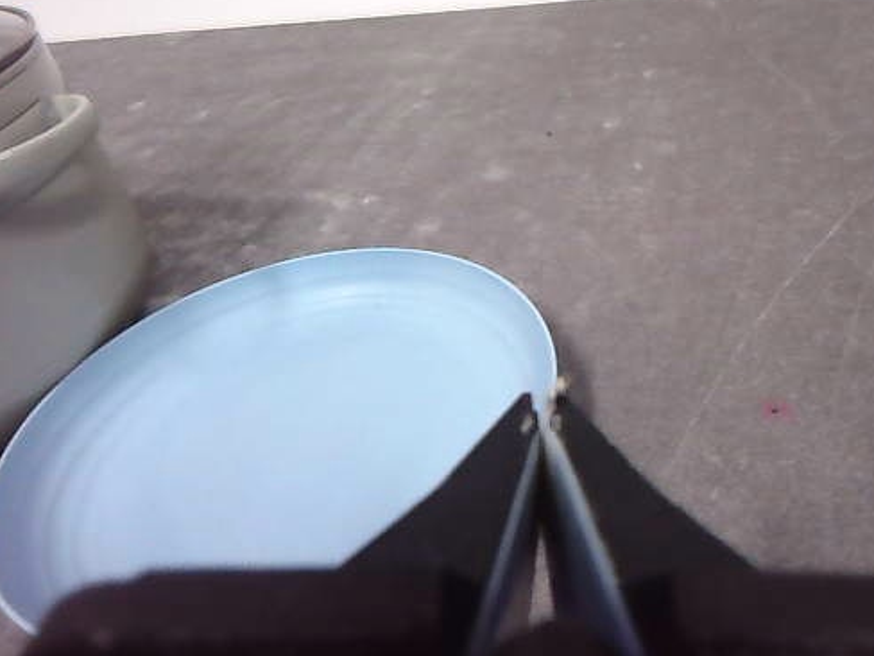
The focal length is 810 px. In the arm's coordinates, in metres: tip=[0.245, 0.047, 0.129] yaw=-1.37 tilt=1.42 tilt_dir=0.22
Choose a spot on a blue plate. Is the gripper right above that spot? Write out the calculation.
Blue plate: at (262, 423)
Where the gripper would land: below the picture
Error right in the picture ≈ -0.120 m
Error up in the picture ≈ 0.138 m
Picture right, in the arm's axes = (cos(yaw), sin(yaw)) = (cos(-1.37), sin(-1.37)) = (0.199, -0.980)
Picture up, in the arm's axes = (-sin(yaw), cos(yaw)) = (0.980, 0.199)
Move = error right * picture right + error up * picture up = -0.120 * (0.199, -0.980) + 0.138 * (0.980, 0.199) = (0.111, 0.145) m
Target = tip + move = (0.245, 0.047) + (0.111, 0.145) = (0.356, 0.192) m
Distance to move = sqrt(0.111^2 + 0.145^2) = 0.183 m
Lined up (within 0.02 m)? 0.183 >= 0.02, so no
